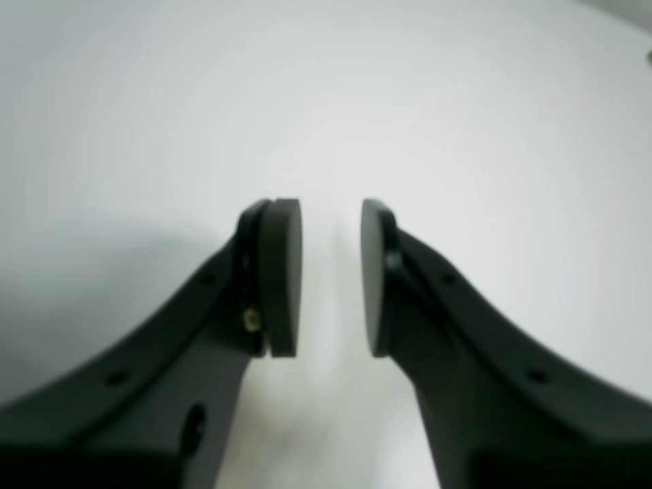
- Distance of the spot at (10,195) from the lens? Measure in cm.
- approximately 16.4 cm
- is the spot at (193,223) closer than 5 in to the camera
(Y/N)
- N
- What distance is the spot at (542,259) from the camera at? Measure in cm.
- approximately 22.4 cm
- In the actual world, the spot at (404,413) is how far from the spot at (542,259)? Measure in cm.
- approximately 13.2 cm
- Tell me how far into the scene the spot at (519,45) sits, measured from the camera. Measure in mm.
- approximately 344 mm
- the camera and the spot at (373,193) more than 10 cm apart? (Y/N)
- Y
